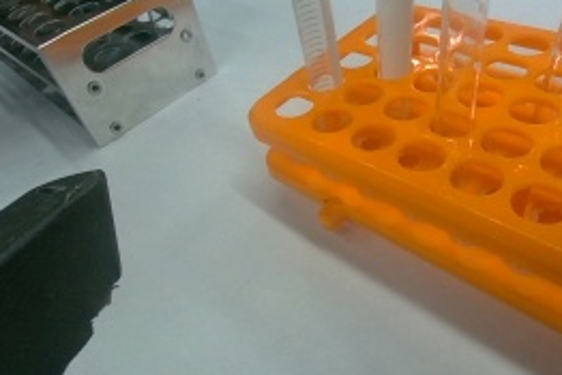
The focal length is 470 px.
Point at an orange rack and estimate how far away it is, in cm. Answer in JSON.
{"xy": [475, 196], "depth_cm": 15.6}
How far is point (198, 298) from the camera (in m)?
0.21
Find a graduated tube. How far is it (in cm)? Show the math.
Pixel: (391, 31)
Endpoints: (378, 5), (412, 5)
Size in the image = 412 − 378 = 34 px
Physical size ≈ 1.4 cm
Depth = focal length × physical size ÷ size in the image = 470 × 1.4 ÷ 34 = 19.4 cm
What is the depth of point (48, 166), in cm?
30.1
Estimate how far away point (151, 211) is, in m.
0.25
